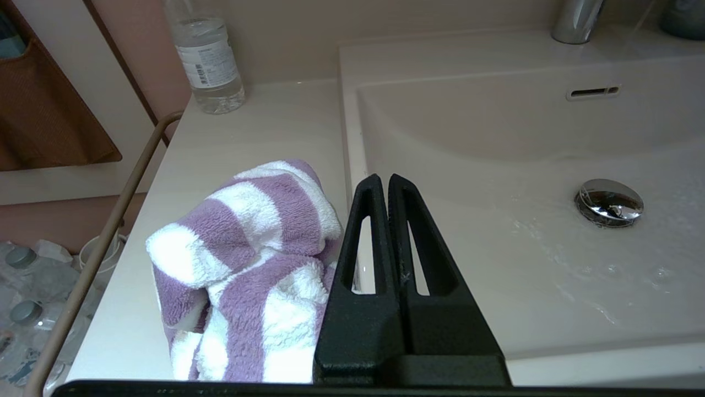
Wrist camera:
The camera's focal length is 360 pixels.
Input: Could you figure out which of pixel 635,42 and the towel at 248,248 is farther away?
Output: pixel 635,42
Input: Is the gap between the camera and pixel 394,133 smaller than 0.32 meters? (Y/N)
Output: N
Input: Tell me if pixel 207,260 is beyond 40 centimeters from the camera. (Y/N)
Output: N
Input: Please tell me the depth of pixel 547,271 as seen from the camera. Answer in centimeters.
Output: roughly 35.9 centimeters
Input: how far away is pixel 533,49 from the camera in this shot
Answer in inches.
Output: roughly 18.1 inches
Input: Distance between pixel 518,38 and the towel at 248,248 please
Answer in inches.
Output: roughly 18.5 inches
